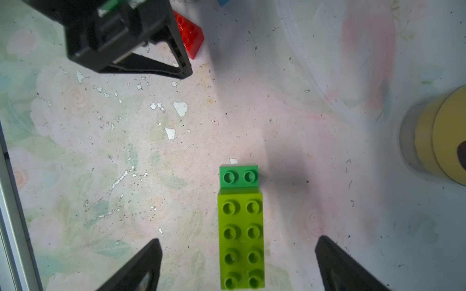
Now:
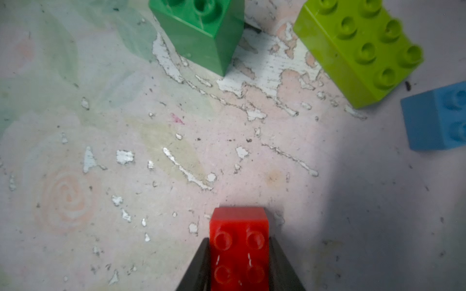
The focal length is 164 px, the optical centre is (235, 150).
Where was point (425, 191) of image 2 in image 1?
[236, 23]
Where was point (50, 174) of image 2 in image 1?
[65, 91]
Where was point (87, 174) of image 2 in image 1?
[81, 83]
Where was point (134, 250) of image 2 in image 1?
[116, 108]
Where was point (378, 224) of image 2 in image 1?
[221, 47]
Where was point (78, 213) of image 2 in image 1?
[84, 103]
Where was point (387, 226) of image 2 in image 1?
[225, 46]
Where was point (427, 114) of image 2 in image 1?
out of view
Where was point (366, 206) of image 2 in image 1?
[212, 41]
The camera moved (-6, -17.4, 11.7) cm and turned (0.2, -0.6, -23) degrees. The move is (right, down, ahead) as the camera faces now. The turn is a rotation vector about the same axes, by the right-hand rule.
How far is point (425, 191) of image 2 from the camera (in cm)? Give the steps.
Same point in image 1: (236, 23)
Lens distortion: small, but non-square pixels can throw off triangulation
Depth ≈ 10.9 cm
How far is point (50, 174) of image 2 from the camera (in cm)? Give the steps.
Same point in image 1: (65, 91)
Lens distortion: small
With the camera's turn undone = (65, 91) rotated by (-0.2, 0.6, 23) degrees = (105, 32)
Parallax in y = 32 - 174 = -142 px
Pixels from centre = 32 - 150 = -118 px
Depth = (focal length * move down - pixels from centre * move ahead) / parallax = (164 * (-17.4) - (-118) * 11.7) / (-142) = (-2853.6 - (-1380.6)) / (-142) = -1473 / (-142) = 10.4 cm
